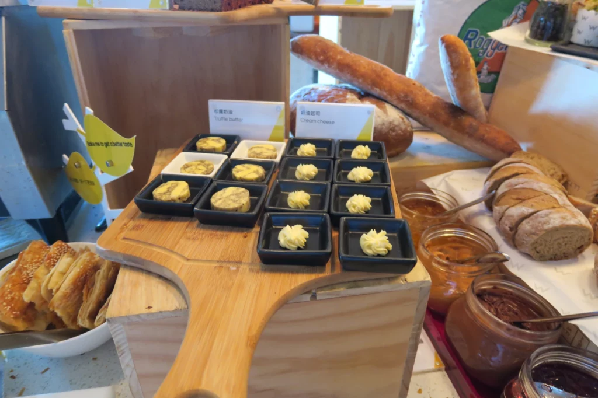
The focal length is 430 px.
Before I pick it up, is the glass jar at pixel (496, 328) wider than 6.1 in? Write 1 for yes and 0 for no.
0

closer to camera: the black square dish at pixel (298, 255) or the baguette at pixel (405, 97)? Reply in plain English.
The black square dish is the nearer one.

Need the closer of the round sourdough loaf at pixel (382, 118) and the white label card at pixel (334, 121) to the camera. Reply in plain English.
The white label card is nearer.

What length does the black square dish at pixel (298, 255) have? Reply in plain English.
My estimate is 2.8 in.

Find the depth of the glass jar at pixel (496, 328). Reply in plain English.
About 17.4 in from the camera.

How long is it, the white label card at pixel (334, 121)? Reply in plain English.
That's around 4.2 in.

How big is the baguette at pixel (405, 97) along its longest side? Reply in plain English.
About 16.0 in, I think.

